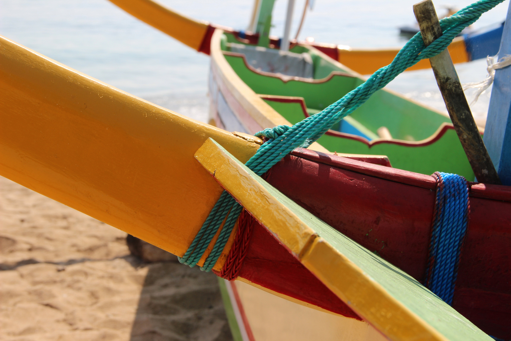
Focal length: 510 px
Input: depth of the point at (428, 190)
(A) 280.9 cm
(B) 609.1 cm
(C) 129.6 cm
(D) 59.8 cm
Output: D
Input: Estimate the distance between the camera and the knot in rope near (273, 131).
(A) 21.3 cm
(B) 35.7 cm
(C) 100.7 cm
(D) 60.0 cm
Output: D
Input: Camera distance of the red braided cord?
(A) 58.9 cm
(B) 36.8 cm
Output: A
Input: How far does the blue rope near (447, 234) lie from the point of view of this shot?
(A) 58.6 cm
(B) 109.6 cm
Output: A
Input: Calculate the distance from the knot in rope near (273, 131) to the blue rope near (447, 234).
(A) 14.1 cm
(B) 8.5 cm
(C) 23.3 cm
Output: C
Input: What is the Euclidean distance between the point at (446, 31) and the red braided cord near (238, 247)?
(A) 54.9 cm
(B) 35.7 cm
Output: B
